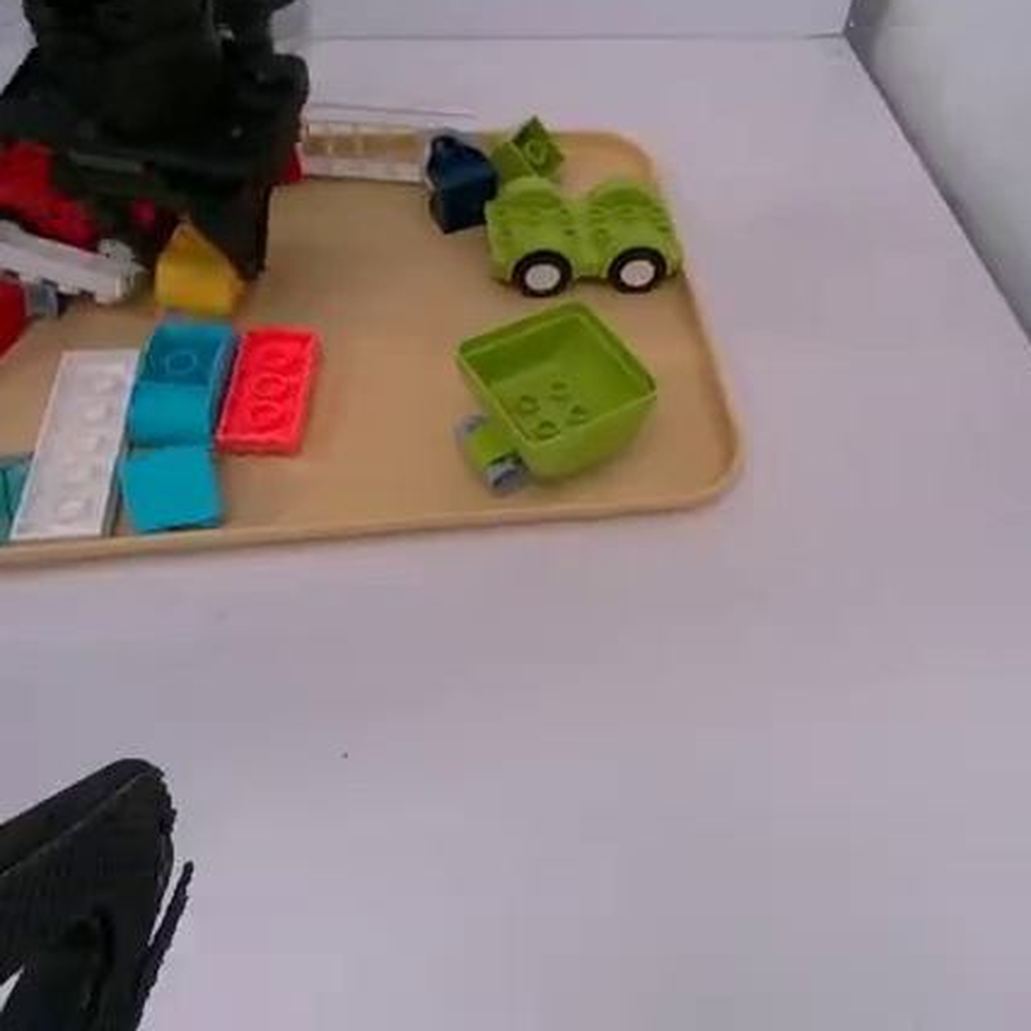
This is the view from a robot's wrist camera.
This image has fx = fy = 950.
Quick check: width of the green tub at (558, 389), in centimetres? 8.0
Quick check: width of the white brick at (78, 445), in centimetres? 3.5
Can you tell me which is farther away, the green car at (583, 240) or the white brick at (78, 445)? green car
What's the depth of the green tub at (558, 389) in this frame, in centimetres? 41.0
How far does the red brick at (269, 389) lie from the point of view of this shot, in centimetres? 41.0
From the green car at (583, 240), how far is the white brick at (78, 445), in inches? 9.7
